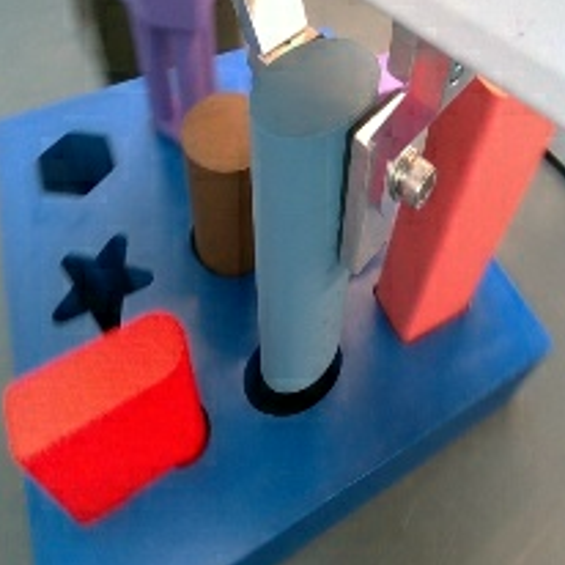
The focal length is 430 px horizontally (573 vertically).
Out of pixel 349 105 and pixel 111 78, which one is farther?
pixel 111 78

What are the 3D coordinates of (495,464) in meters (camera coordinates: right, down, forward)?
(0.114, 0.073, 0.223)

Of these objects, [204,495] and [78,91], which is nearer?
[204,495]

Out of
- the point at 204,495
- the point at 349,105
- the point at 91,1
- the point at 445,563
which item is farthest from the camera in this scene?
the point at 91,1

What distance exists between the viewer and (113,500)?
0.517 feet

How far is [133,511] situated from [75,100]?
7.83 inches

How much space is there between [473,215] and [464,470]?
0.386ft

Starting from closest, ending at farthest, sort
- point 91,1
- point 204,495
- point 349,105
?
point 349,105 → point 204,495 → point 91,1

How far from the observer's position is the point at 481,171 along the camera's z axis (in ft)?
0.45

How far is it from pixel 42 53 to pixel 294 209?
0.35 meters

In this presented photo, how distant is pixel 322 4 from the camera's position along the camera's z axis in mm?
434

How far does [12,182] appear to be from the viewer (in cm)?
23.6

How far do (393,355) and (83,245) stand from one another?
0.16 meters

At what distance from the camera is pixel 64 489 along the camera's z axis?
136mm

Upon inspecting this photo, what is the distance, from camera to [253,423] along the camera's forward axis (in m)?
0.18

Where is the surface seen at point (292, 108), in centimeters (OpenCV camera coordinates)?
(0.3, -3.6, 11.8)

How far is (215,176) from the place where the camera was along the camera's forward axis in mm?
176

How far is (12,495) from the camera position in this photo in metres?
0.21

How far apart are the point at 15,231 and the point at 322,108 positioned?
17.9 centimetres

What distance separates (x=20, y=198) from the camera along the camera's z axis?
0.23 m

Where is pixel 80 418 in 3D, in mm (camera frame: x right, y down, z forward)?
(-58, 29, 124)

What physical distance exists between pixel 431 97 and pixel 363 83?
0.079 ft

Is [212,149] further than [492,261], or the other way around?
[492,261]
